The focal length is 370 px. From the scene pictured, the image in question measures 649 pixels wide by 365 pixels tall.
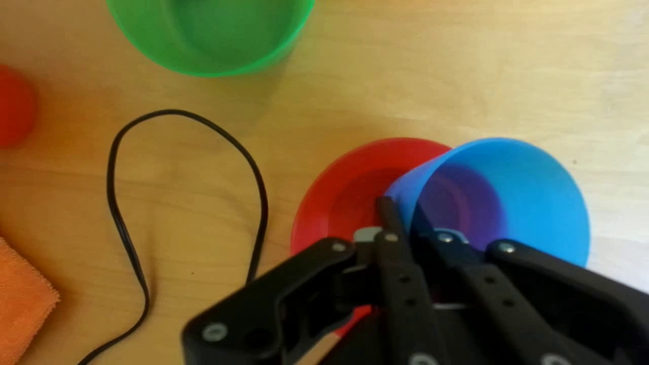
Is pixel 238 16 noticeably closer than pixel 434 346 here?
No

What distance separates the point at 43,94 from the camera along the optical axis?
0.841 feet

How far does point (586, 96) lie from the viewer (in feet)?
0.780

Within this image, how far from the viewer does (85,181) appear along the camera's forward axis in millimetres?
260

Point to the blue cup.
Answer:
(537, 203)

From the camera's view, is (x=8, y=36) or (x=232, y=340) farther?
(x=8, y=36)

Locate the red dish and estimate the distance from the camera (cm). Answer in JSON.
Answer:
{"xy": [324, 203], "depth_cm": 22.1}

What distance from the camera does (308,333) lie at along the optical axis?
109mm

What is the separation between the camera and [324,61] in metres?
0.245

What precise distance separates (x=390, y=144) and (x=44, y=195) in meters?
0.243

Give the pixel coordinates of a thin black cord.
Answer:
(264, 207)

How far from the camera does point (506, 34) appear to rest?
0.237 meters

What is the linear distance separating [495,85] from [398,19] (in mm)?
75

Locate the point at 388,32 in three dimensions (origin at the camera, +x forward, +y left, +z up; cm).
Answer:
(24.1, -3.9, 9.8)

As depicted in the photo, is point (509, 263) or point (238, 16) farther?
point (238, 16)

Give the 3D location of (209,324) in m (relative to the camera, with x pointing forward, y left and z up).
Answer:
(0.086, 0.027, -0.033)

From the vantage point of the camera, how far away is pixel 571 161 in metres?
0.241

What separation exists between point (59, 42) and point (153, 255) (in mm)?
159

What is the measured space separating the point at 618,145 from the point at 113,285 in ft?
1.161

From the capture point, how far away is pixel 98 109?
25.6 centimetres
